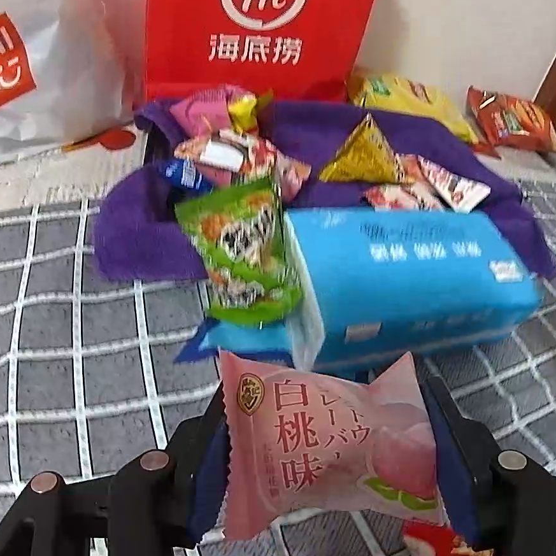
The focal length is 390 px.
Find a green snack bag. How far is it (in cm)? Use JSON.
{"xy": [234, 226], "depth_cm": 18.8}
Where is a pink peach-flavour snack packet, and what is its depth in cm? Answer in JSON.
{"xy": [323, 442], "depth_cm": 9.3}
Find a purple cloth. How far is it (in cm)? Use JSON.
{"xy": [139, 237], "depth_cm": 21.6}
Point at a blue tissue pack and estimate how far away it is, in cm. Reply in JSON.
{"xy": [390, 283], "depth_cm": 20.3}
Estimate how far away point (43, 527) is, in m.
0.047
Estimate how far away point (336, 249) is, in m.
0.209
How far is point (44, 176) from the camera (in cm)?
27.9
